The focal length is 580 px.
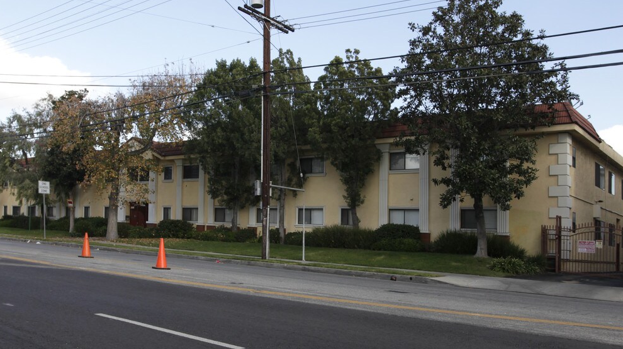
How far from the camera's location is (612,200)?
3137cm

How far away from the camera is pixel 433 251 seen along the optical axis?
2647 centimetres

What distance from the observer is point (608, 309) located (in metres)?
12.8

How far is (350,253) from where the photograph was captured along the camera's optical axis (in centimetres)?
2603

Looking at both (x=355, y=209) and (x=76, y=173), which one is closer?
(x=355, y=209)

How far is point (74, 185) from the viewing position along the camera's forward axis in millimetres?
43645

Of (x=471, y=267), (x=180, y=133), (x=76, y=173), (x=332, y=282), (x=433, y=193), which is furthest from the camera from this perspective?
(x=76, y=173)

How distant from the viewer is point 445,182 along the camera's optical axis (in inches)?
899

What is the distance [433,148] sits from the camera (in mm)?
27125

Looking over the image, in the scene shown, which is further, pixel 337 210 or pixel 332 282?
pixel 337 210

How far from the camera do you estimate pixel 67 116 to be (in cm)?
3237

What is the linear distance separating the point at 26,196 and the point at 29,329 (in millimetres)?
39659

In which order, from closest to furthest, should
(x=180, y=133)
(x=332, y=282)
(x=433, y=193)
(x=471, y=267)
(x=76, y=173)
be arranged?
(x=332, y=282), (x=471, y=267), (x=433, y=193), (x=180, y=133), (x=76, y=173)

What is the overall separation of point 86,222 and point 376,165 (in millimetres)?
22266

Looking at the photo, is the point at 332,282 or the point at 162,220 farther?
the point at 162,220

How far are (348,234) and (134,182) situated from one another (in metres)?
13.3

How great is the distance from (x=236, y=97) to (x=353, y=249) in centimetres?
924

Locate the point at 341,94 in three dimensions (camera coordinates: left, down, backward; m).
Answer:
(-1.39, -3.75, -27.30)

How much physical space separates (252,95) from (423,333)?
15826 mm

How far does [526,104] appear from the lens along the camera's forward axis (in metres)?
21.2

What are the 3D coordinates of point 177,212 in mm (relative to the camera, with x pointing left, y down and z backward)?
(8876, 2490, -38241)

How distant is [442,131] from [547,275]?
249 inches

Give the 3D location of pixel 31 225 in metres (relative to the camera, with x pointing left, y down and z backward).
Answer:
(23.91, 4.36, -49.05)
